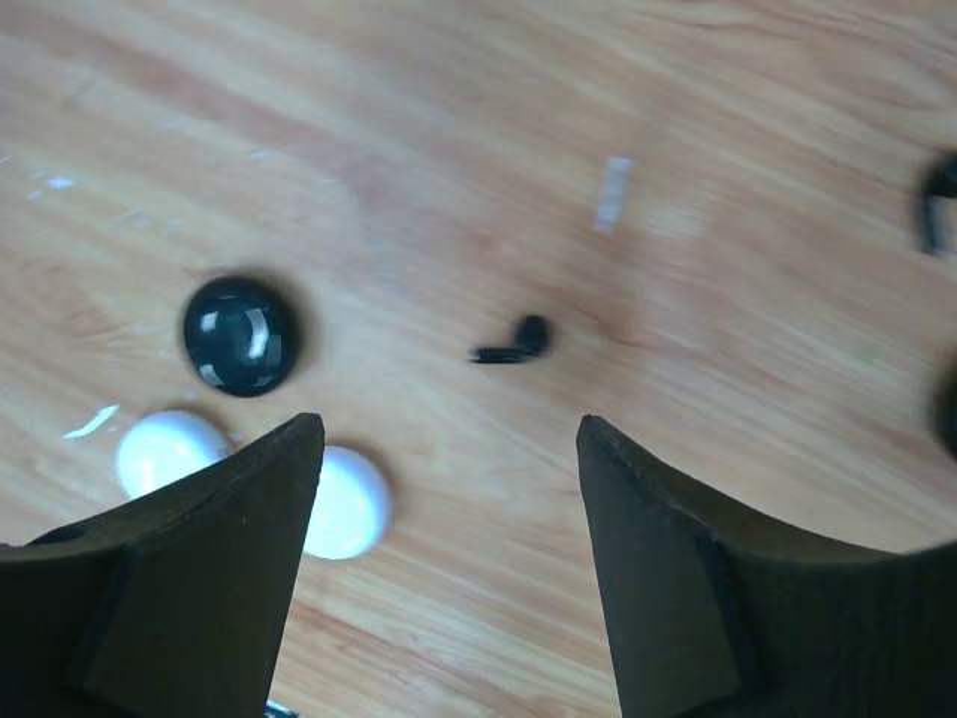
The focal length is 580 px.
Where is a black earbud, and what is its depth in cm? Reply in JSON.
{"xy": [533, 335], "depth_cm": 21.7}
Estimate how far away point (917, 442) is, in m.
0.214
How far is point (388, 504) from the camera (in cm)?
24.1
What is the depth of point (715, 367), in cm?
21.7
